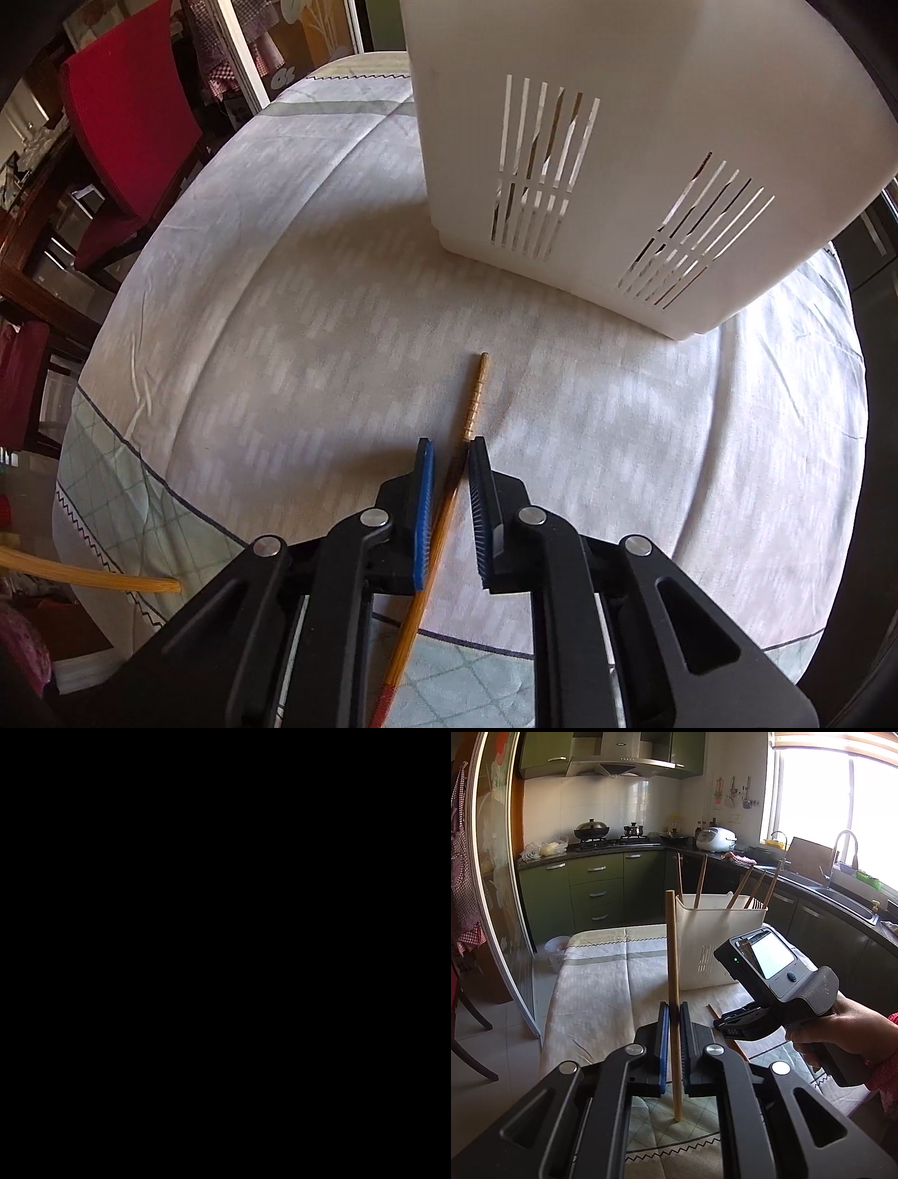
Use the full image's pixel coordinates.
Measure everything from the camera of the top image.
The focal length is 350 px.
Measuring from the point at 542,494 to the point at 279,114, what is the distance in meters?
0.341

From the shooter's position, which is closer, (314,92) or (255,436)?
(255,436)

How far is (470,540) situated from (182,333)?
7.16 inches

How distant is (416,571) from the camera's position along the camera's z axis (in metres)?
0.067

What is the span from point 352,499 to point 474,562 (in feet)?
0.173

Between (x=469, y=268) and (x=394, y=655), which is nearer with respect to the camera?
(x=394, y=655)

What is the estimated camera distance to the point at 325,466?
0.129 metres

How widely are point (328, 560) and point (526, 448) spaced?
0.087m

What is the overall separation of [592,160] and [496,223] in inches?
2.04

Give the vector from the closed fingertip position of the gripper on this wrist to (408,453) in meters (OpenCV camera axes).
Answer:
(-0.016, -0.004, 0.001)

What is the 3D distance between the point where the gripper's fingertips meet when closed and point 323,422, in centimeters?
5.4

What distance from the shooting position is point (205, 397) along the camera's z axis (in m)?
0.140

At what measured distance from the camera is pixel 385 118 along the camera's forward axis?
0.646 ft

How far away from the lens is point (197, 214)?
0.181m

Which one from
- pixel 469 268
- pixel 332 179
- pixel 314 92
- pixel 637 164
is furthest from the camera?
pixel 314 92

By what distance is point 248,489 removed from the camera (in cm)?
12.7

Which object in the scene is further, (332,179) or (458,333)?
(332,179)

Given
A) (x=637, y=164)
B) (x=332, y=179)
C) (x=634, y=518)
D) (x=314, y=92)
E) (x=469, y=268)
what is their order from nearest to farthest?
1. (x=637, y=164)
2. (x=634, y=518)
3. (x=469, y=268)
4. (x=332, y=179)
5. (x=314, y=92)

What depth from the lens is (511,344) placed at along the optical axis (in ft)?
0.465

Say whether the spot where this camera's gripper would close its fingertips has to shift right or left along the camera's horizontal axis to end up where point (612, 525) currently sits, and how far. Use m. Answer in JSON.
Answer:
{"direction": "right", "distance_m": 0.066}

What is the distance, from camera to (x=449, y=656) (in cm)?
10.4

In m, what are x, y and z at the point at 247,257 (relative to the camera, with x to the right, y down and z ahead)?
(-0.112, -0.063, 0.164)

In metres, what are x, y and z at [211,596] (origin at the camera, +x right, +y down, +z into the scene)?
(-0.049, 0.047, 0.048)

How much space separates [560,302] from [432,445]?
0.275ft

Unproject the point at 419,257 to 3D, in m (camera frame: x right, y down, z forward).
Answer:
(-0.013, -0.053, 0.156)

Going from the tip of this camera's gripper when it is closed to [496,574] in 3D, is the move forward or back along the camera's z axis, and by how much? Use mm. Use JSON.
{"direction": "back", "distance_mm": 63}

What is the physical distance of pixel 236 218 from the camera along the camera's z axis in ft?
0.573
